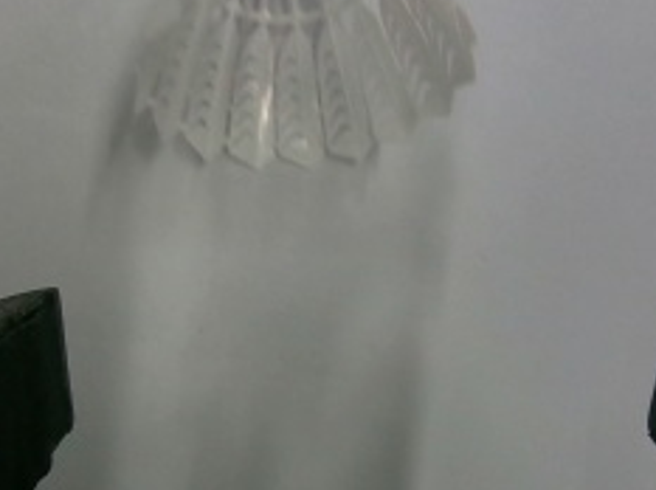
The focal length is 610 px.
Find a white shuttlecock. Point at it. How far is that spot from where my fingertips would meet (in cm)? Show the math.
Where the fingertips would meet: pixel (356, 333), depth ≈ 11.4 cm
White shuttlecock: pixel (311, 49), depth ≈ 14.8 cm
Ahead = object depth − fingertip depth = 14.8 − 11.4 = 3.4 cm
Right of the fingertips ≈ -0.8 cm
Down from the fingertips ≈ -6.7 cm
Total distance = √(ahead² + right² + down²) = √(3.4² + (-0.8)² + (-6.7)²) = 7.6 cm
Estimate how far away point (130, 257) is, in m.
0.144
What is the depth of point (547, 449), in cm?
16.1
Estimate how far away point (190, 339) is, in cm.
14.6
